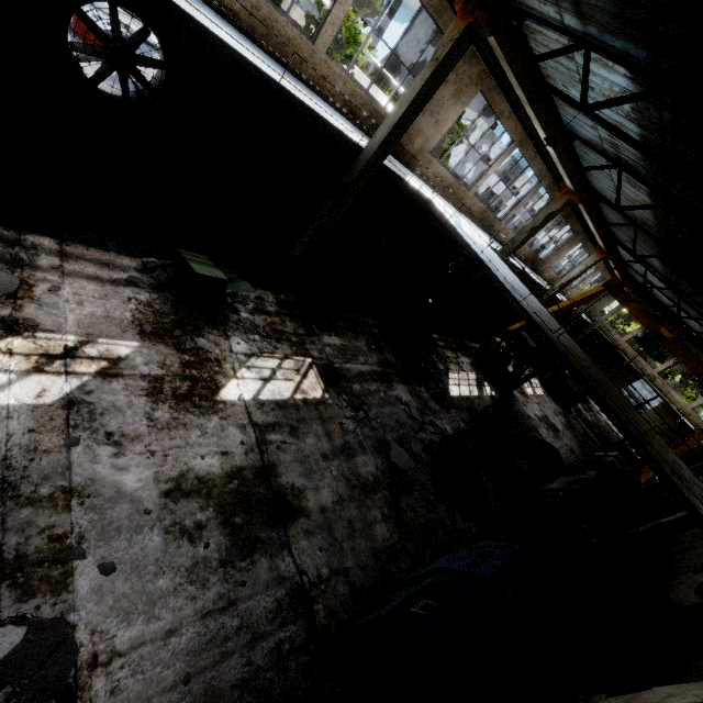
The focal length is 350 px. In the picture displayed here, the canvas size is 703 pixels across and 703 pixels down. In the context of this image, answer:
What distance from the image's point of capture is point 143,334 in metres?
6.40

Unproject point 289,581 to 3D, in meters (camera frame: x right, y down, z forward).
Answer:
(-0.94, 3.47, 5.30)

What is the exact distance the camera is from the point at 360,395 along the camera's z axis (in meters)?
9.47

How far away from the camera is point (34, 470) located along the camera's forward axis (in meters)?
4.24

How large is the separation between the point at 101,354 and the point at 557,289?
25.4m

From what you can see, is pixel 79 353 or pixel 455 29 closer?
pixel 79 353

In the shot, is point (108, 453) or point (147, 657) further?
point (108, 453)

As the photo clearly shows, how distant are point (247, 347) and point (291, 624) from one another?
5134mm

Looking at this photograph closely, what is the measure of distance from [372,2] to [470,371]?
24773mm

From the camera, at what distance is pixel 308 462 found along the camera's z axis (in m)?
6.93

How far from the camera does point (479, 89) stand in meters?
12.8

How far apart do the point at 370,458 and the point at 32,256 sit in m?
7.49

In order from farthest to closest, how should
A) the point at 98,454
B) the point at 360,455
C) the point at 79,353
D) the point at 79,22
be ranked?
the point at 79,22, the point at 360,455, the point at 79,353, the point at 98,454

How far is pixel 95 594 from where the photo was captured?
12.8ft

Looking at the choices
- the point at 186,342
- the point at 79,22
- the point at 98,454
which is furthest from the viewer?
the point at 79,22

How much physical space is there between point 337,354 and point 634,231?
1993 cm

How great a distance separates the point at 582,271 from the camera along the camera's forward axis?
22500 millimetres

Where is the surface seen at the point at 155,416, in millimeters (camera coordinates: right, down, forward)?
(-3116, 1039, 5586)

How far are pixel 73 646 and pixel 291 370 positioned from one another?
559 cm

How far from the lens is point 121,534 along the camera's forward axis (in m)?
4.38

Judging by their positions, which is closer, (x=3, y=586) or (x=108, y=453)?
(x=3, y=586)

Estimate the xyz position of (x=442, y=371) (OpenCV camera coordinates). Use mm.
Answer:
(3623, 813, 14055)

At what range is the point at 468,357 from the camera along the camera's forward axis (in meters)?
17.2
